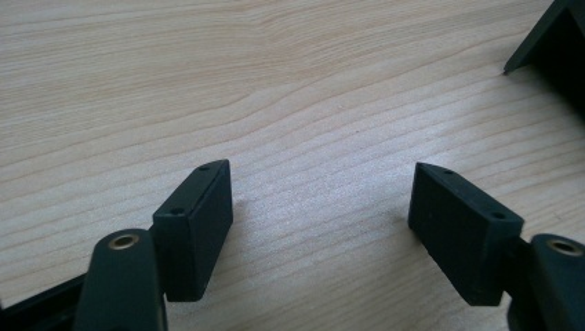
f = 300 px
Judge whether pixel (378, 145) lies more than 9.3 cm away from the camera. yep
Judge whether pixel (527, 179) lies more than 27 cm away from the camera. nope
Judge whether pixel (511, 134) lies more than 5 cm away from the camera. yep
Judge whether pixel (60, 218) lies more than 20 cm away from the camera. nope
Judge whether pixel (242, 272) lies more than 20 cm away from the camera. nope
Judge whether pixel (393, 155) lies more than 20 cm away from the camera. nope
